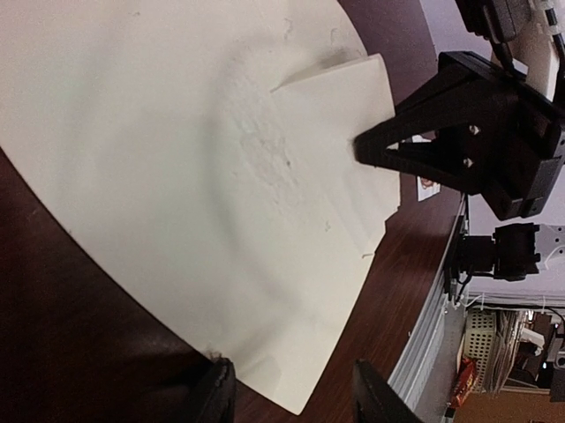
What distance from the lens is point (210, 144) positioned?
0.090 m

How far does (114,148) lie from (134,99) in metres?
0.016

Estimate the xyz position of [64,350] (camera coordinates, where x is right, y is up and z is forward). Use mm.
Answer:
(-57, -33, 55)

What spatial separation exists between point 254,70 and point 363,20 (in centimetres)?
15.5

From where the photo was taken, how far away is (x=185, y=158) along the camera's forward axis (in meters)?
0.084

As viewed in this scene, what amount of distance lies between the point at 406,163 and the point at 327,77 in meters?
0.063

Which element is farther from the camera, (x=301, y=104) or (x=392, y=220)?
(x=392, y=220)

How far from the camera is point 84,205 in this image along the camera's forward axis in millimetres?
61

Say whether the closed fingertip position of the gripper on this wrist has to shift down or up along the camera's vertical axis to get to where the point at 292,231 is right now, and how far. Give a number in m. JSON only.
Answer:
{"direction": "up", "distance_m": 0.049}

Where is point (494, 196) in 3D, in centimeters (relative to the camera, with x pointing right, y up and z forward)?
(11.4, 1.4, 13.9)

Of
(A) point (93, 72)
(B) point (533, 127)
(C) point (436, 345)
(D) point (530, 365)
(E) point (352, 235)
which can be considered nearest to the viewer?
(A) point (93, 72)

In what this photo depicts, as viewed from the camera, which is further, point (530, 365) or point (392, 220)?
point (530, 365)

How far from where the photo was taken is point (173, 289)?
0.266 ft

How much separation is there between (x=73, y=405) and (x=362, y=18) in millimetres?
282

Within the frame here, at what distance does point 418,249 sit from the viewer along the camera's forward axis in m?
0.277

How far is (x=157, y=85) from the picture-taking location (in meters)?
0.076

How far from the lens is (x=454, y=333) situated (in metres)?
0.499

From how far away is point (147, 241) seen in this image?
0.075 meters

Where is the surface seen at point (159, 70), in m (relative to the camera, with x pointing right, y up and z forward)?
(-0.039, 0.045, 0.075)

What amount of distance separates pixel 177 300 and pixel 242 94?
0.074 m

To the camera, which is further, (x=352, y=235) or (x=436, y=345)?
(x=436, y=345)

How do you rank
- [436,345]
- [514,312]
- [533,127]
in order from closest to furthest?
[533,127] → [436,345] → [514,312]

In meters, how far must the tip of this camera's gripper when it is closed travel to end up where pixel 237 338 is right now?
0.024

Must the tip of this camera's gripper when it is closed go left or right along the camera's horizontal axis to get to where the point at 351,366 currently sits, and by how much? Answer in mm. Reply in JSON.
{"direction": "right", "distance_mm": 37}

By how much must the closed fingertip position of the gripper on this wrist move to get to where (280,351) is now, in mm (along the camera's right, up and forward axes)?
(-5, -2, 23)

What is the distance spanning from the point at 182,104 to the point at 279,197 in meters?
0.051

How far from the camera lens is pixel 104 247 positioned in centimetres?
6.6
